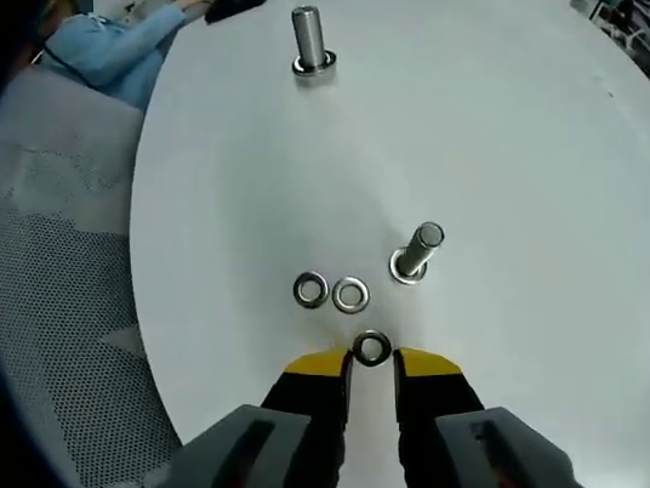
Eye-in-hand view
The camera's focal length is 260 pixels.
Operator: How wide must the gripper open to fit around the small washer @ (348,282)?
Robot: 1.9 cm
